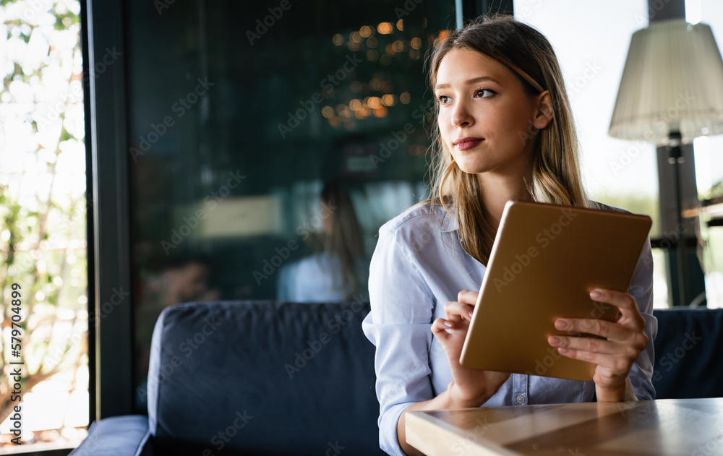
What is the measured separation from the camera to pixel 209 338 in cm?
147

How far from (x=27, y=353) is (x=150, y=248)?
19.7 inches

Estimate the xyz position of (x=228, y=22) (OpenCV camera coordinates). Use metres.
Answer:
(-0.47, -0.72, 1.96)

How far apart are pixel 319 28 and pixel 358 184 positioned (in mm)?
587

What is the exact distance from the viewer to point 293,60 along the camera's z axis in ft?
6.59

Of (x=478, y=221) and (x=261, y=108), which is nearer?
(x=478, y=221)

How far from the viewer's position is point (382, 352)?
1.10 metres

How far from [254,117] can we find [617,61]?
1.54m

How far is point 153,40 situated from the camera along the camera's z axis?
1882 mm

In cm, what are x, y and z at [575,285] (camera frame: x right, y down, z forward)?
(28, 8, 73)

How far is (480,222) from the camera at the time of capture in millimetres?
1217

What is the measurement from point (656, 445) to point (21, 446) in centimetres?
187

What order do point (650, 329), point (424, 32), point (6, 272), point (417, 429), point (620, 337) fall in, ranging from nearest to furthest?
point (417, 429)
point (620, 337)
point (650, 329)
point (6, 272)
point (424, 32)

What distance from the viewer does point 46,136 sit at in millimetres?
1802

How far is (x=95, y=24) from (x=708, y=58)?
2.06 metres

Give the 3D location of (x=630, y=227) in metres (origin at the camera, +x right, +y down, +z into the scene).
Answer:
(0.35, 0.00, 0.72)

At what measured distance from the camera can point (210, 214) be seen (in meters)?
1.92

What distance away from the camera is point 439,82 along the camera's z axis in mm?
1189

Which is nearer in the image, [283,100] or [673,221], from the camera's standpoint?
[283,100]

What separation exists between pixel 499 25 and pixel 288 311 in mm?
898

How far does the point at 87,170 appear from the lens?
70.8 inches

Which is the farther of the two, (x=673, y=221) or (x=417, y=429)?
(x=673, y=221)

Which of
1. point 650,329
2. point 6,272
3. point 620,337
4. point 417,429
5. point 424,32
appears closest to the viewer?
point 417,429
